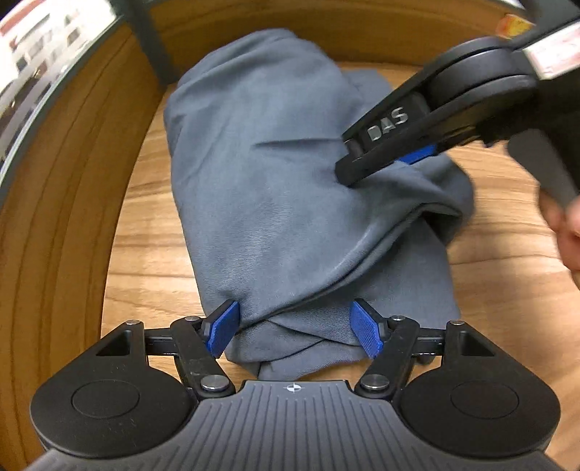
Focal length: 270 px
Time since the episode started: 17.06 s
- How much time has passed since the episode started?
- 17.06 seconds have passed since the episode started.
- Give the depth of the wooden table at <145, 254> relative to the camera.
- Approximately 0.210 m
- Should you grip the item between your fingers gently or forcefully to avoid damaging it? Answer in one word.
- Gently
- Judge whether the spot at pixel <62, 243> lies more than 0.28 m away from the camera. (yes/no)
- No
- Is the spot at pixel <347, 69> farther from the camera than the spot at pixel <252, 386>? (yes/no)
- Yes
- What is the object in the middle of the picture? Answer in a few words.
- A folded grey cloth
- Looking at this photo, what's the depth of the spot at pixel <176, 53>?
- Approximately 0.255 m
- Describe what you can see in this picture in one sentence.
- A black gripper with blue-tipped fingers is at a folded grey cloth on a wooden surface, while another black gripper reaches in from the right.
